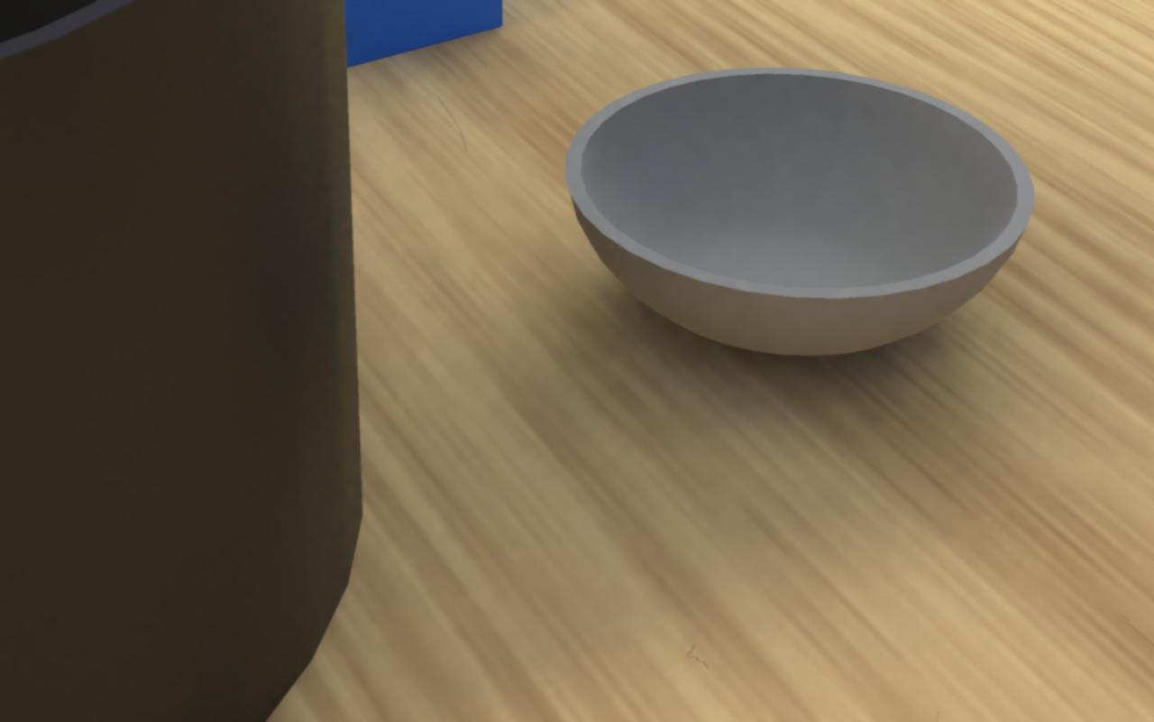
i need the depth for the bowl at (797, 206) That's 370 millimetres.
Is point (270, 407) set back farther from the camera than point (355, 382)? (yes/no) No
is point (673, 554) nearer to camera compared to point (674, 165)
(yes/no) Yes
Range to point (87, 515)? Estimated at 208 millimetres.
